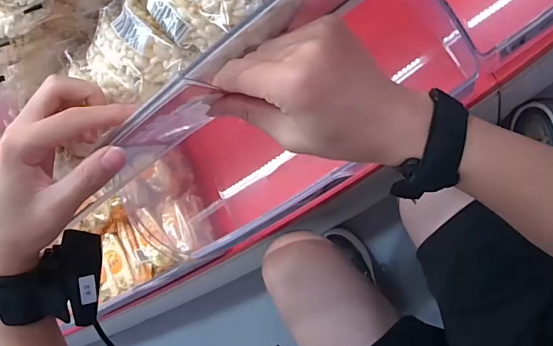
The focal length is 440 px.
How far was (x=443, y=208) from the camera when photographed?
14.55 inches

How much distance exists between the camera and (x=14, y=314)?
0.778ft

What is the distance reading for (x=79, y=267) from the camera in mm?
278

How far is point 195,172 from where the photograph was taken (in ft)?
1.81

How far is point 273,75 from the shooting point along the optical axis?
213mm

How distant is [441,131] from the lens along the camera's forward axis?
23.6 cm

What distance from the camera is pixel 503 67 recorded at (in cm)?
37.6

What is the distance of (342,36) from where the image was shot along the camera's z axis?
9.28 inches

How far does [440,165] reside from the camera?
238 mm
